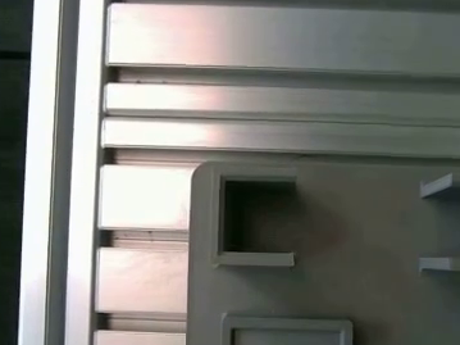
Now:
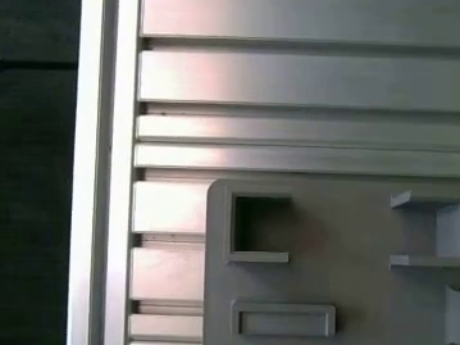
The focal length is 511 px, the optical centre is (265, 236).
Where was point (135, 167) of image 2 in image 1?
[102, 147]
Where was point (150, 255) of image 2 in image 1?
[121, 257]
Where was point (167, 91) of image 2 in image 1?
[142, 54]
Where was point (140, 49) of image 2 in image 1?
[109, 1]
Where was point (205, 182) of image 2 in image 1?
[189, 166]
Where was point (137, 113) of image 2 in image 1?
[106, 81]
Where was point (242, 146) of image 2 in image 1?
[235, 122]
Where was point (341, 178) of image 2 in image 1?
[358, 161]
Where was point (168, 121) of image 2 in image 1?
[144, 90]
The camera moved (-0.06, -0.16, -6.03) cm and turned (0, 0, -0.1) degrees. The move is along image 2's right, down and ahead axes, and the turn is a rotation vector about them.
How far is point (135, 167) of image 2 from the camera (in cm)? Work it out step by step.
Same point in image 1: (102, 147)
Lens distortion: small
With the camera's turn undone = (102, 147) rotated by (0, 0, 0.1) degrees = (102, 147)
Shift in x = 102 − 135 = -33 px
Pixels from centre = 102 − 265 = -163 px
Depth = (focal length × move right − pixels from centre × move ahead) ÷ shift = (511 × (-0.06) − (-163) × (-6.03)) ÷ (-33) = (-30.66 − 982.89) ÷ (-33) = -1013.55 ÷ (-33) = 30.7 cm
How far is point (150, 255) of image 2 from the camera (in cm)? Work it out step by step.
Same point in image 1: (121, 257)
Lens distortion: small
With the camera's turn undone = (121, 257) rotated by (0, 0, 0.1) degrees = (121, 257)
Shift in x = 121 − 150 = -29 px
Pixels from centre = 121 − 265 = -144 px
Depth = (focal length × move right − pixels from centre × move ahead) ÷ shift = (511 × (-0.06) − (-144) × (-6.03)) ÷ (-29) = (-30.66 − 868.32) ÷ (-29) = -898.98 ÷ (-29) = 31.0 cm
